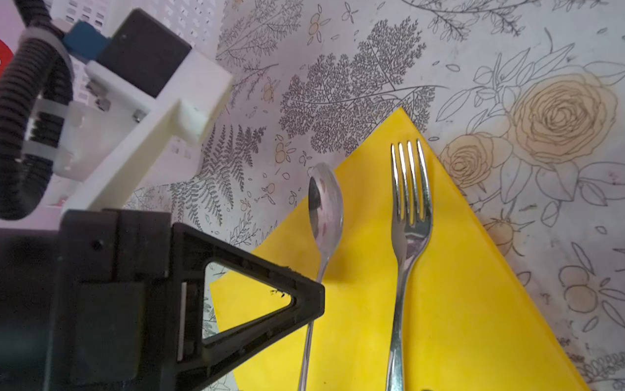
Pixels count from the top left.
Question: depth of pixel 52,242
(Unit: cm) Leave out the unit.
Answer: 12.2

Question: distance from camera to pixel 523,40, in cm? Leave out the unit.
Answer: 15.9

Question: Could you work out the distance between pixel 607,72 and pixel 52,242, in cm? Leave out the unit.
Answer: 22.3

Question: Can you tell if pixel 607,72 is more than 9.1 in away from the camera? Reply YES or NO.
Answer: NO.

